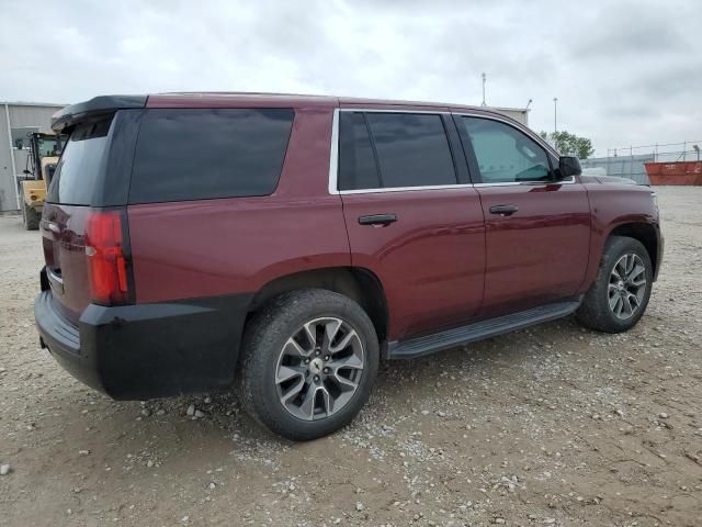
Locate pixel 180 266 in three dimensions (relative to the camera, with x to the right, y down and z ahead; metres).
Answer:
(-0.77, 0.01, 2.57)

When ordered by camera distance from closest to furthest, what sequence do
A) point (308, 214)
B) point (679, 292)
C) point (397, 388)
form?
point (308, 214) < point (397, 388) < point (679, 292)

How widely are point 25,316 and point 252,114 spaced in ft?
13.0

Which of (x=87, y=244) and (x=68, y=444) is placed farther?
(x=68, y=444)

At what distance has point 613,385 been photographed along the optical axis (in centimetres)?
372

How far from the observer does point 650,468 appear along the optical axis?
2781 mm

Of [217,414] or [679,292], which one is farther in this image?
[679,292]

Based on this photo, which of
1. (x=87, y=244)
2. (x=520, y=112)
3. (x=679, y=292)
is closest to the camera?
(x=87, y=244)

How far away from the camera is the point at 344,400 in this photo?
311 centimetres

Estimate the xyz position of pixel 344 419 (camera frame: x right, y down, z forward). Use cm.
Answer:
(-3, 87, 314)

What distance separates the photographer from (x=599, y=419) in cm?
327

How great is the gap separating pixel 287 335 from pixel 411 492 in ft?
3.12

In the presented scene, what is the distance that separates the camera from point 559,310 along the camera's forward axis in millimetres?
4230

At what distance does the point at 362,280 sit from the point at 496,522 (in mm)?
1429

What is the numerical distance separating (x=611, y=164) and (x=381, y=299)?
45.1m

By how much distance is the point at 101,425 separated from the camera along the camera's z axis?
334 centimetres

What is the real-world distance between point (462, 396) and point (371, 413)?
0.62 meters

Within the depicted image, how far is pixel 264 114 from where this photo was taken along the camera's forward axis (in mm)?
2943

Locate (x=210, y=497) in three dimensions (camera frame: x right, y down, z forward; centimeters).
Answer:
(-65, 108, 262)

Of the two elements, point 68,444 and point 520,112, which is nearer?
point 68,444

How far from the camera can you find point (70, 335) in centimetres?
274

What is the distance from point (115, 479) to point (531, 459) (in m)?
2.08

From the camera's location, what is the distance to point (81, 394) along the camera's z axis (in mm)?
3754
